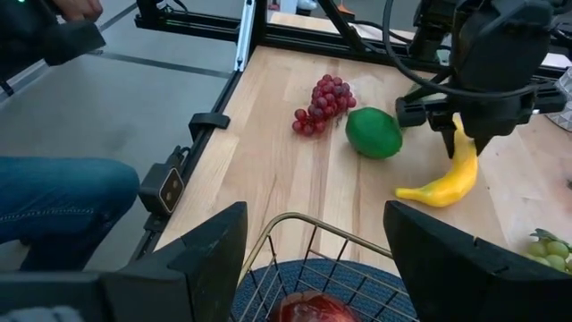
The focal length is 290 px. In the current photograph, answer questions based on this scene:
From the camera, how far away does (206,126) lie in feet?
1.502

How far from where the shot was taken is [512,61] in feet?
0.825

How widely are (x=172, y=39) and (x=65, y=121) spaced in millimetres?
1034

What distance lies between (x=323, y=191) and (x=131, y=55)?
218.8cm

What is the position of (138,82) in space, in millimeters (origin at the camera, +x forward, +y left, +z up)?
(1856, 957, 517)

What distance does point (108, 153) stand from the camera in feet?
4.790

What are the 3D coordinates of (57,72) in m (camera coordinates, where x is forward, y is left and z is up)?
(1.864, 1.495, 0.586)

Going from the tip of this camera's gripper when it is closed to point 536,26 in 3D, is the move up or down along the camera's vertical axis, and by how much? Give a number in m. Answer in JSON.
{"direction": "up", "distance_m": 0.128}

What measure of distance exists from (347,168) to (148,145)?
1366 mm

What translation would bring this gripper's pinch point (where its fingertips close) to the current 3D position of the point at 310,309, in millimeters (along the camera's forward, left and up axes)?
(122, -8, -99)

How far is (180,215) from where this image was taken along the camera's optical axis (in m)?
0.354

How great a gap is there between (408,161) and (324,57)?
0.309m

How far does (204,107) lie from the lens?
173.9 cm

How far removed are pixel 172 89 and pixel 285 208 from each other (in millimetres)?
1713

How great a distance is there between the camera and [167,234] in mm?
336

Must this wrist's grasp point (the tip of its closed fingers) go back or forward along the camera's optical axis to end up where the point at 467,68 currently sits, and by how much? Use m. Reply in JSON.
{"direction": "forward", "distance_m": 0.157}

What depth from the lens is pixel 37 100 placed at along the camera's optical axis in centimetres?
168.2

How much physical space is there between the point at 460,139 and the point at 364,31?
0.409m

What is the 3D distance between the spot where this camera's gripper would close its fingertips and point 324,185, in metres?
0.294

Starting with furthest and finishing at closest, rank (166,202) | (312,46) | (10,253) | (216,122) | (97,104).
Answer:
(97,104) > (10,253) > (312,46) > (216,122) > (166,202)

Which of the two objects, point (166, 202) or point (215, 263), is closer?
point (215, 263)

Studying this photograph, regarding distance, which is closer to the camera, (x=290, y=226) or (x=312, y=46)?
(x=290, y=226)

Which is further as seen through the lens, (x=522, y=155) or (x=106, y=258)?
(x=106, y=258)

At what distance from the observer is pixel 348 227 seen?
0.360 m

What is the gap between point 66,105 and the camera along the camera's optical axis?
166.5 cm

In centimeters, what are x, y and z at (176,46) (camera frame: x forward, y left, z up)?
(218.3, 84.0, 88.6)

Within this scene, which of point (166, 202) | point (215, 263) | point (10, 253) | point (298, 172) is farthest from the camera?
point (10, 253)
